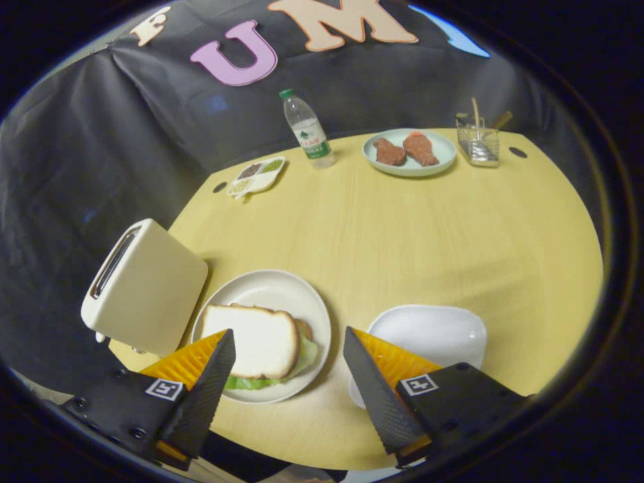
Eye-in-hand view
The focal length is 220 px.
Estimate the camera's range to the toaster @ 145,288. Report lengths in cm. Answer: 23.3 cm
How far off is pixel 302,337 from the toaster @ 145,288? Report lengths in cm. Answer: 23.4 cm
Could you check which is nearer to the camera, the round plate @ 286,285 or pixel 295,405? Answer: pixel 295,405
How far does the leafy greens @ 253,382 lie from the point of view of this shot? Report lengths in cm. Answer: 19.5 cm
Give me the difference in range between pixel 368,123 and pixel 413,255, the first being farther. Report lengths in cm. Answer: 33.3 cm
